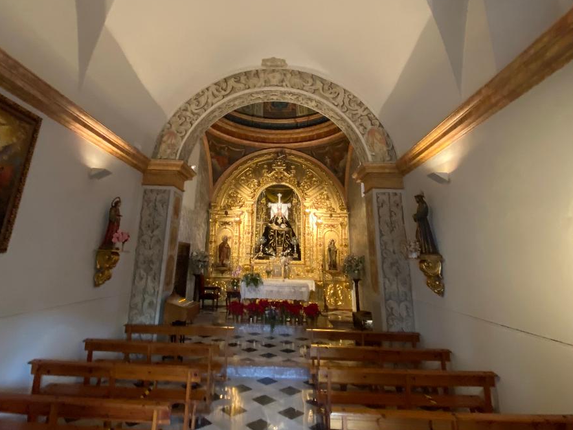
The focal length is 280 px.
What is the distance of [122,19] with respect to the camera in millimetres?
4021

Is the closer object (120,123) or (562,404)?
(562,404)

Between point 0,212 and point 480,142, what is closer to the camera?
point 0,212

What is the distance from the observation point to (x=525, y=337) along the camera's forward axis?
282 centimetres

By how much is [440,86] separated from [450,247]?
2.31 meters

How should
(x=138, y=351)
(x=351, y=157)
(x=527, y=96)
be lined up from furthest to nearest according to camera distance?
(x=351, y=157) → (x=138, y=351) → (x=527, y=96)

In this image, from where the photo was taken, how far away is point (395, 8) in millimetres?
4176

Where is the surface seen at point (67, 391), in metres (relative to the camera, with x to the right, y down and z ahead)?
(-2.42, 1.94, 2.90)

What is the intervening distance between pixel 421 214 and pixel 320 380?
2.91 m

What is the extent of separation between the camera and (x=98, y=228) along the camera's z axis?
4308mm

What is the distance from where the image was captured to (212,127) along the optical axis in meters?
10.8

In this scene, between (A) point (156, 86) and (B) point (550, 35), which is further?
(A) point (156, 86)

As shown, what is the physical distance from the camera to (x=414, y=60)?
178 inches

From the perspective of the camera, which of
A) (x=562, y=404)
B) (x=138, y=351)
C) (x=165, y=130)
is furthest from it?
(x=165, y=130)

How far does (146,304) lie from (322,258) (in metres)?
7.07

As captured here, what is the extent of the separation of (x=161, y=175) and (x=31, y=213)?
2.70 m

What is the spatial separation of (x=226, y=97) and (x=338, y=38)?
247 cm

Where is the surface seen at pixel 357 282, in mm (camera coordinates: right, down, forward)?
(2247, 2197, 9253)

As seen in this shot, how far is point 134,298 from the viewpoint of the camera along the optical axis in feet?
16.8

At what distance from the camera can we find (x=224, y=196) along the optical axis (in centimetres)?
1146

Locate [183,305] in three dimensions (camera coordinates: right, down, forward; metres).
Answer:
(-1.98, 1.72, 5.17)

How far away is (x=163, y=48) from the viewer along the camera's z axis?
187 inches

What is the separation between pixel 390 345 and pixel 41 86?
6328 millimetres
